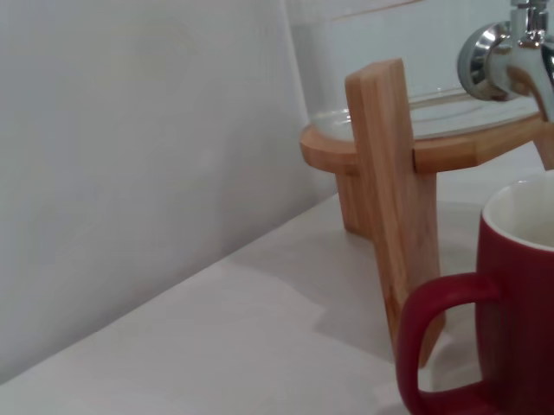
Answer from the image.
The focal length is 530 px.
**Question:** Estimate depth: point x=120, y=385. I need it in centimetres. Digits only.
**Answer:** 30.3

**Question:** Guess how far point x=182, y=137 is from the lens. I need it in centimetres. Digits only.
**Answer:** 40.1

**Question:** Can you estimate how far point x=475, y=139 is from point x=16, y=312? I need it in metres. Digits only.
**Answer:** 0.286

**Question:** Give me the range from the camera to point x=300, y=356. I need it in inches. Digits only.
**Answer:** 11.3

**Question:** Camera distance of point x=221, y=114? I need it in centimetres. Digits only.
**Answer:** 42.3

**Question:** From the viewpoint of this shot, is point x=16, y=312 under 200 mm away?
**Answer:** no

